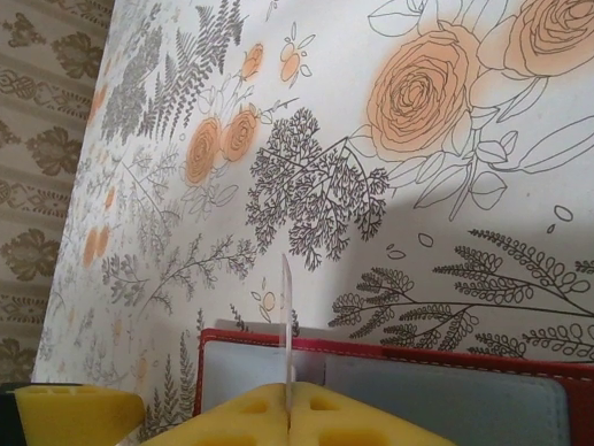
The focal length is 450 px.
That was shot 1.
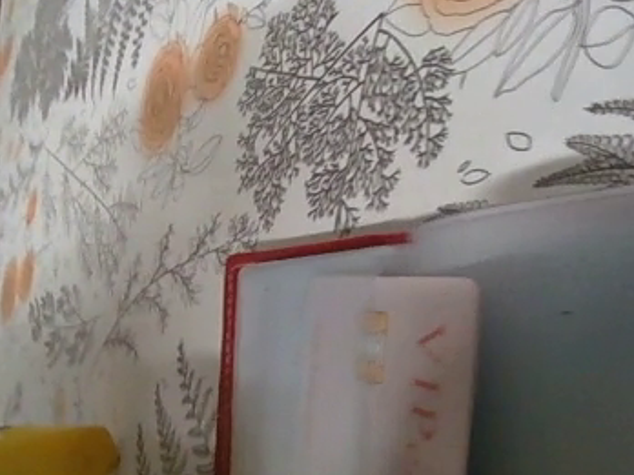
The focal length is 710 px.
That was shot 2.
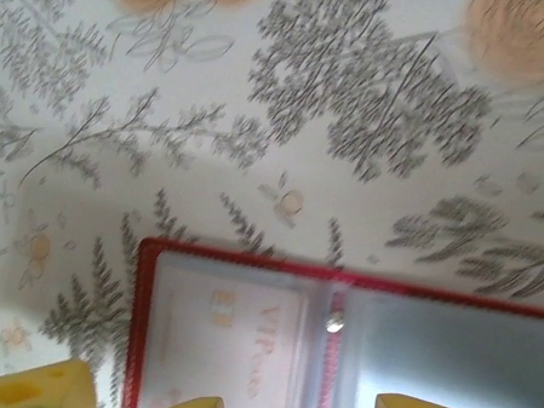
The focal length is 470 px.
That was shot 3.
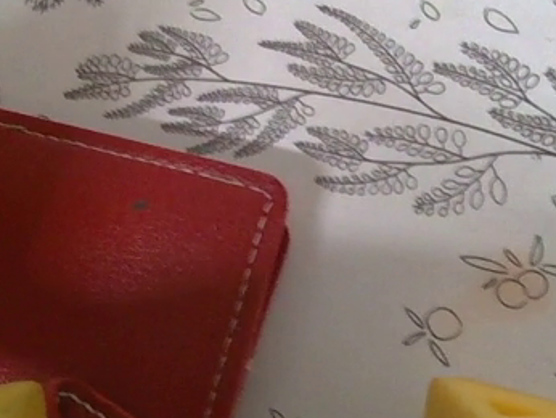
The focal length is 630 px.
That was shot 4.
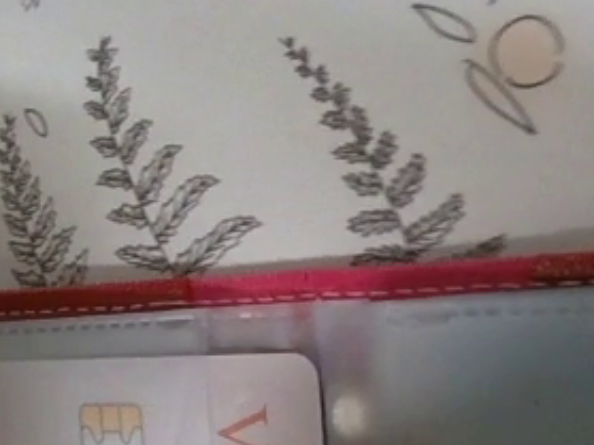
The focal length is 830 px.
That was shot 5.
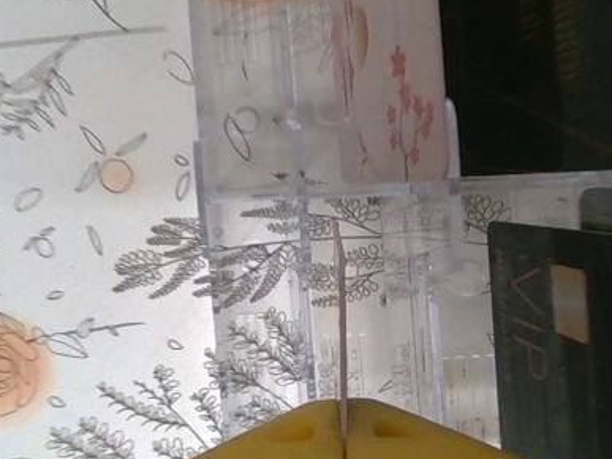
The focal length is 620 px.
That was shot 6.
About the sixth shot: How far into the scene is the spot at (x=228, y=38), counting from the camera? 0.16 m
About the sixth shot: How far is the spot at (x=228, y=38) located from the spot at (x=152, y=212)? 0.05 m
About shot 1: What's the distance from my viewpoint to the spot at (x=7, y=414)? 0.20 m
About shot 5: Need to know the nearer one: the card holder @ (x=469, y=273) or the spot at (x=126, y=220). The card holder @ (x=469, y=273)
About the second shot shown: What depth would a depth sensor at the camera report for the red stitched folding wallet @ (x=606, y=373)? 0.09 m
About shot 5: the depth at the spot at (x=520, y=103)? 0.09 m
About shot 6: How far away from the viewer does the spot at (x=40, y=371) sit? 0.18 m
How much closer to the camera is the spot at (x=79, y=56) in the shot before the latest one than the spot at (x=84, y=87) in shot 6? 0.05 m
